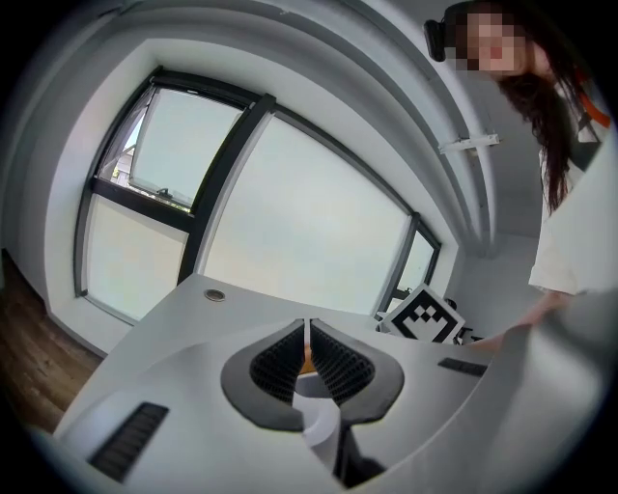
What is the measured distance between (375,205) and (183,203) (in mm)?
1441

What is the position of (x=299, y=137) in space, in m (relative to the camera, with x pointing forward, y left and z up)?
(0.841, 0.066, 0.740)

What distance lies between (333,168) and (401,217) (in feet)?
2.974

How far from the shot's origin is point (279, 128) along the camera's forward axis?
0.779 meters

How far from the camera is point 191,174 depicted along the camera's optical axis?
71.6 centimetres

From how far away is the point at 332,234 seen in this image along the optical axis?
105.2cm

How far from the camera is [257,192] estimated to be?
0.803 m

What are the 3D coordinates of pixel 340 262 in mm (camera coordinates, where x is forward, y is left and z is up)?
(1122, -241, -122)

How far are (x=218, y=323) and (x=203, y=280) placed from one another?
0.723ft

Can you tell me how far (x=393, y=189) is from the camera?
46.35 inches

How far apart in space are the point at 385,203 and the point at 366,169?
1.268 ft

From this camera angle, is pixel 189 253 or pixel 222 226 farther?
pixel 222 226

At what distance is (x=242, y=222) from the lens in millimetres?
798

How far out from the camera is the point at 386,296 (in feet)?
4.418

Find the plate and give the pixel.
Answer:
[317,411]

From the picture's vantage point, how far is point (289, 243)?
93.1cm

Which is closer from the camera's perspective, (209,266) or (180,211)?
(180,211)
